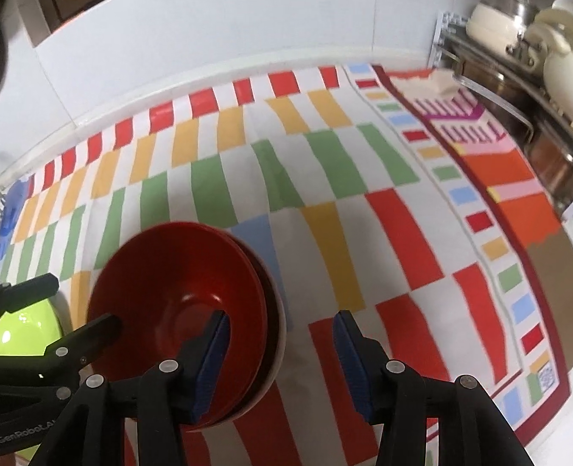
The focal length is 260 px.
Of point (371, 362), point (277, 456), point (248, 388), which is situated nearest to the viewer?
point (371, 362)

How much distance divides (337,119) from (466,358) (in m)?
0.321

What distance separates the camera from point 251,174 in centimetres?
28.0

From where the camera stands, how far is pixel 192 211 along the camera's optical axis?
26.1cm

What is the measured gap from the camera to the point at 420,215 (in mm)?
241

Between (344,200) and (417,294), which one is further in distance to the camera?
(344,200)

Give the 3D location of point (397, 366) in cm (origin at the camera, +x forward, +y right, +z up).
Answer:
(7.2, 3.7, -4.3)

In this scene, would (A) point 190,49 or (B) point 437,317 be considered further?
(A) point 190,49

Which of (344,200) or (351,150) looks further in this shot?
(351,150)

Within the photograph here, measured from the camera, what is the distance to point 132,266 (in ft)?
0.507

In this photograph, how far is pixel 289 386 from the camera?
16.6 centimetres

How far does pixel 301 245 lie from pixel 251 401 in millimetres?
144

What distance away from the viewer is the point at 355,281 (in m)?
0.210

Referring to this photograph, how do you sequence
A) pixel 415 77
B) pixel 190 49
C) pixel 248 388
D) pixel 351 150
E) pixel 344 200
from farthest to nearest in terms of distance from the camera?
pixel 415 77, pixel 190 49, pixel 351 150, pixel 344 200, pixel 248 388

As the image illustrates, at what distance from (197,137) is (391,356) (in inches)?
13.52

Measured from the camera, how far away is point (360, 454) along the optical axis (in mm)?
130

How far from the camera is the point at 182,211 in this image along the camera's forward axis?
0.262m

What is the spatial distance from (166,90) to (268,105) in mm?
183

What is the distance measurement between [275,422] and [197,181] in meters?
0.253

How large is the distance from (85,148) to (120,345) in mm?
402

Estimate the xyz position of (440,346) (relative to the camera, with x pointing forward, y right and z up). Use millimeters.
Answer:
(173, 127, -91)

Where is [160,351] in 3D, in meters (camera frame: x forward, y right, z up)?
(0.158, -0.090, -0.084)

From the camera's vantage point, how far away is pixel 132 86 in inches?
13.54
